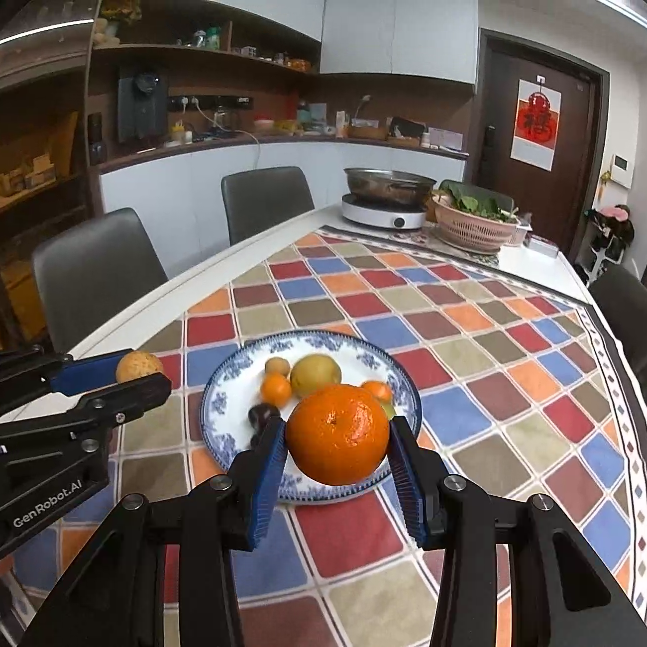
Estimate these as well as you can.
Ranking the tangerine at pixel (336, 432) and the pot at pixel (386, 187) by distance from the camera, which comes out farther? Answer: It would be the pot.
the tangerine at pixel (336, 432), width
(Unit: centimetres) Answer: I'd say 3.9 cm.
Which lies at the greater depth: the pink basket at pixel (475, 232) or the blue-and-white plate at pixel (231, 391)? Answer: I think the pink basket.
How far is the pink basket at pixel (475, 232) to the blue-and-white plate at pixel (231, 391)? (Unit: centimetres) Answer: I'd say 64.0 cm.
